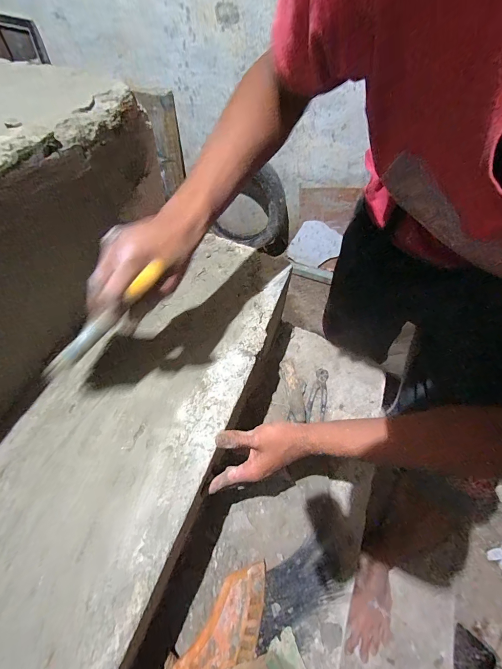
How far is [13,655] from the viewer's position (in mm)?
308

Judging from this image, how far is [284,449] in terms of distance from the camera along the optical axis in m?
0.419

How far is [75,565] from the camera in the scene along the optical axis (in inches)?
13.58

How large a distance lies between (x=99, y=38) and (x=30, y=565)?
1.588m

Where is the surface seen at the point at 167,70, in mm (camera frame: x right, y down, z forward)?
(-319, -1004, 1153)

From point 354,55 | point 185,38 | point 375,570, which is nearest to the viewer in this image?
point 354,55

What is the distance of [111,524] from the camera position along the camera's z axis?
0.369 m

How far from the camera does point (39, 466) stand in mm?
395

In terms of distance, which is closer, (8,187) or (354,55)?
(354,55)

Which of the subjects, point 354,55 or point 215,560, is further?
point 215,560

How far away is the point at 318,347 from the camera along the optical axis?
78.5 cm

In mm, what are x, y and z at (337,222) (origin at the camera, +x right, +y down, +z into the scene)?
(392, -507, 1378)

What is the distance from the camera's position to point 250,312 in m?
0.550

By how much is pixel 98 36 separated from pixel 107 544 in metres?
1.646

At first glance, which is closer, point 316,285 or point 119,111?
point 119,111

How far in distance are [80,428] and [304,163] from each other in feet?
4.171

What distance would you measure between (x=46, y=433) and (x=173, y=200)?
1.166ft

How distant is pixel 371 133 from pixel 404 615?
96.1 cm

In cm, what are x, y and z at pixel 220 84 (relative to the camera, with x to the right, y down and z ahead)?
(-11.4, -93.7, 113.5)

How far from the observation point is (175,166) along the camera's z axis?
142.0 cm

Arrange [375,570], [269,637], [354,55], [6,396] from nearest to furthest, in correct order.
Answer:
[354,55]
[6,396]
[269,637]
[375,570]

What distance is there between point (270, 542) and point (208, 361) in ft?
1.170

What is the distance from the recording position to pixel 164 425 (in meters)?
0.433
